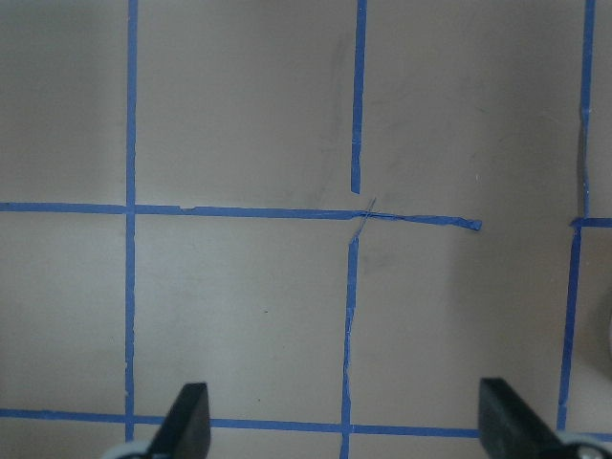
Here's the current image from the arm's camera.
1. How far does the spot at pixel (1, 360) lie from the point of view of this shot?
roughly 50.3 centimeters
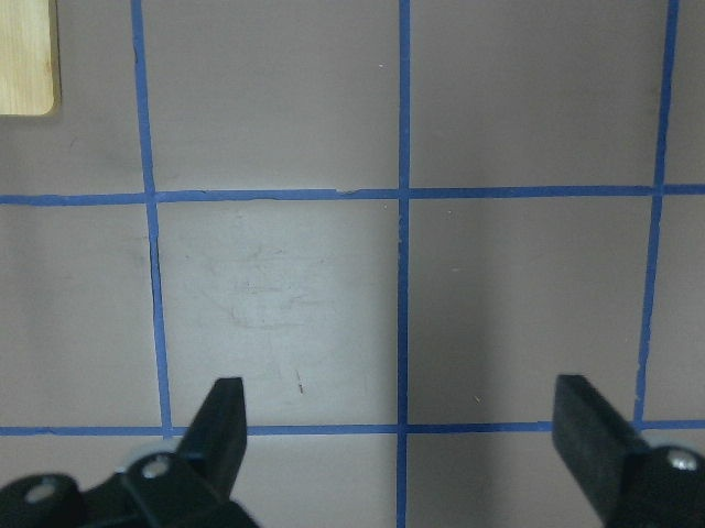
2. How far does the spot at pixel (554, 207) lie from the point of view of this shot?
roughly 48.7 centimeters
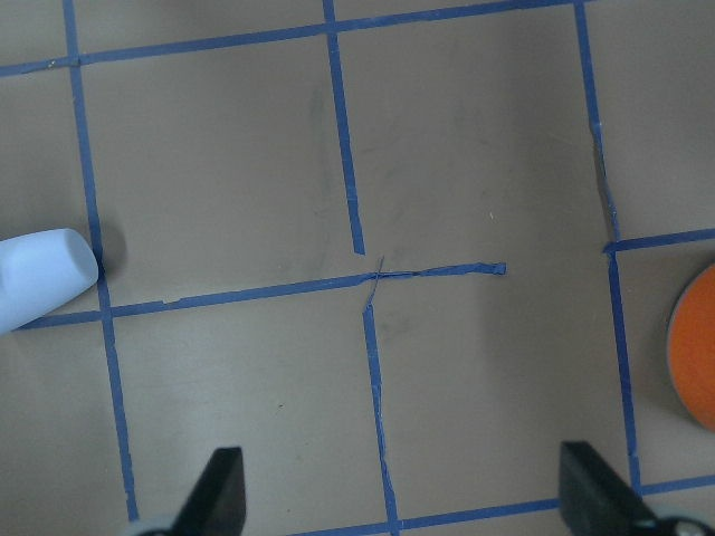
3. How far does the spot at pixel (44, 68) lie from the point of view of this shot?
roughly 48.3 centimeters
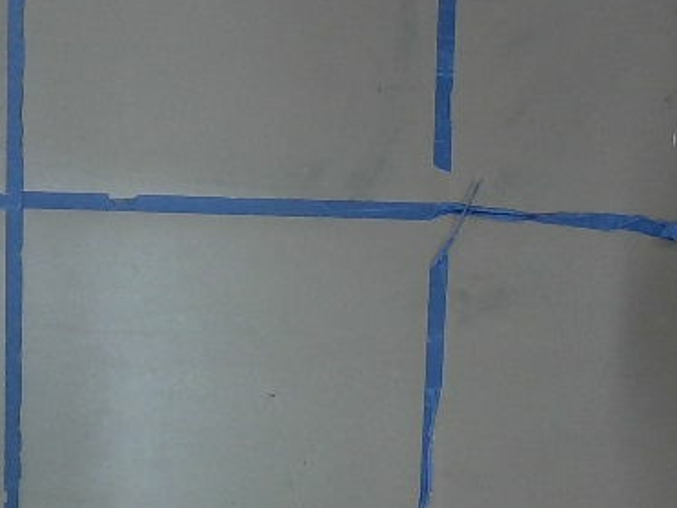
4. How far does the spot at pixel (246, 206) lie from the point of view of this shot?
roughly 48.3 centimeters
